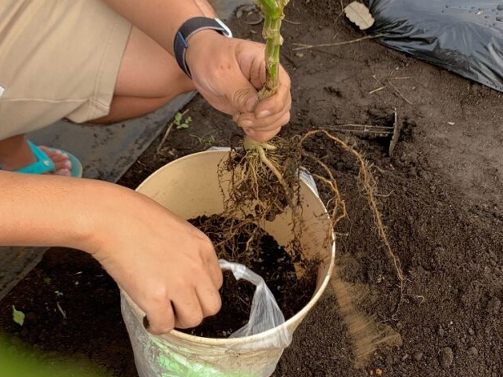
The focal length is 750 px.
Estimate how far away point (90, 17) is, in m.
0.94
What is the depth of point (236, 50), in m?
0.78
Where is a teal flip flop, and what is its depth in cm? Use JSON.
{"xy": [35, 166], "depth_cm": 105.2}
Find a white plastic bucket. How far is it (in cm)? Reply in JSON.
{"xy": [220, 359], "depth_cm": 73.7}
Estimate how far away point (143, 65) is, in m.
0.94
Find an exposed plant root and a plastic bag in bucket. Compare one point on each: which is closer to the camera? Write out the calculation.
Exposed plant root: pixel (280, 194), depth ~ 87.3 cm
Plastic bag in bucket: pixel (210, 360), depth ~ 73.8 cm
Compare the depths: 73.8 < 87.3
Answer: plastic bag in bucket
